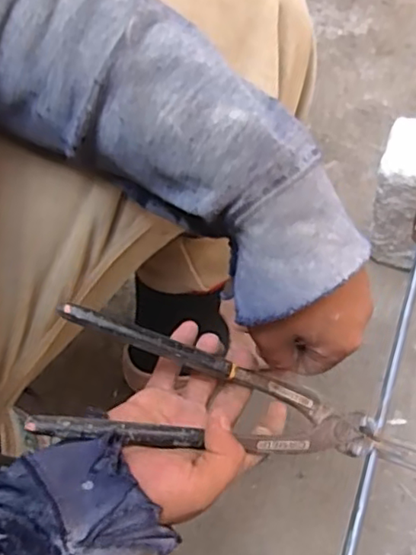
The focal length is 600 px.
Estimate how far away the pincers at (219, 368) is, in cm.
37.5
